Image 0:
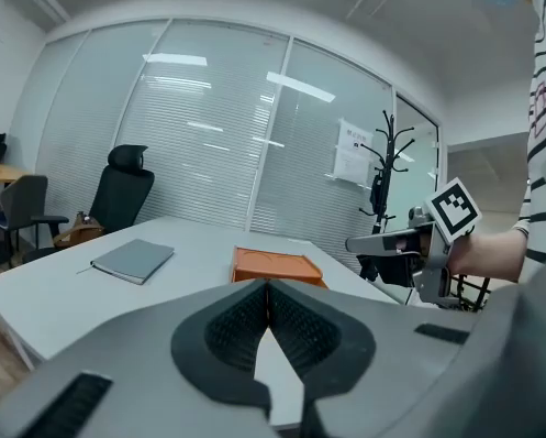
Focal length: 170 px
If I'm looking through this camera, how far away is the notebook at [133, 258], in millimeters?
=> ~371mm
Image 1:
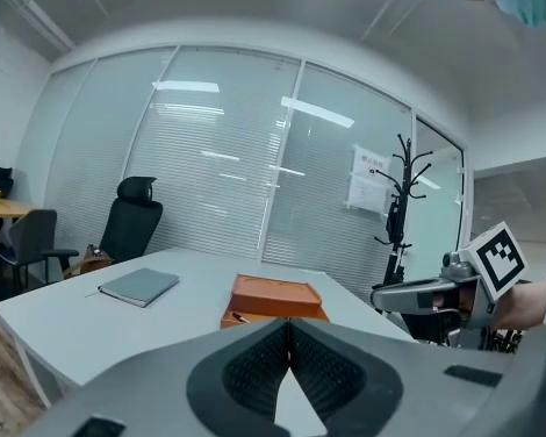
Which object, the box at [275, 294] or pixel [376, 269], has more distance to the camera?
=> pixel [376, 269]
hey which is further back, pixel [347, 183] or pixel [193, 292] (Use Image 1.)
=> pixel [347, 183]
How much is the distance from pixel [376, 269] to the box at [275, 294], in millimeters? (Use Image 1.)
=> ~1111mm
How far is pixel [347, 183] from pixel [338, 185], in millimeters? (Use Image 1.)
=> ~77mm
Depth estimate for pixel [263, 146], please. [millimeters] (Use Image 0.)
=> ~1049mm
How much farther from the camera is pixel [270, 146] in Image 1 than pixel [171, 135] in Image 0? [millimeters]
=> 249mm
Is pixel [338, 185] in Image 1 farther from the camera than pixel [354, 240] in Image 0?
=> yes
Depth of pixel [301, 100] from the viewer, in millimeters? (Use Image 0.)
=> ~1047mm
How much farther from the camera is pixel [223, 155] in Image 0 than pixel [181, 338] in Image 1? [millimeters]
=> 729mm
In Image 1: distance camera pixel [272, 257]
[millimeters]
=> ~1150mm
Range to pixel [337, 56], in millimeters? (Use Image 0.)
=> ~1021mm
